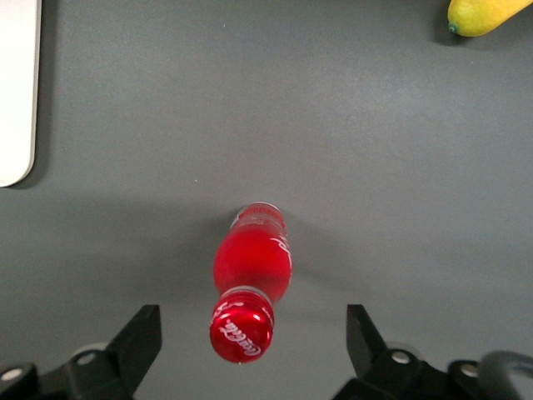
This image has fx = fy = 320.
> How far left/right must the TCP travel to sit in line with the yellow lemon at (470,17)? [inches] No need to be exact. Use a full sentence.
Measured sideways from the fingers, the position of the yellow lemon at (470,17) is 7 in right.
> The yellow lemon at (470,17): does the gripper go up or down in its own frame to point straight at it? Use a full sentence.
In the gripper's own frame, the vertical direction toward the yellow lemon at (470,17) is up.
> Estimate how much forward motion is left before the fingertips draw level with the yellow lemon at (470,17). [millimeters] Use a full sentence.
The fingertips would come level with the yellow lemon at (470,17) after a forward move of 130 mm.
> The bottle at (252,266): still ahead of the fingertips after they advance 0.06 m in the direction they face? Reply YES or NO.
NO
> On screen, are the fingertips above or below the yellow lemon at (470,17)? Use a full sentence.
The fingertips appear below the yellow lemon at (470,17) in the photo.
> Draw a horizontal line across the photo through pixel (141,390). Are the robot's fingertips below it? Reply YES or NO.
NO.
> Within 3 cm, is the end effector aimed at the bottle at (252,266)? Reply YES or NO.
YES
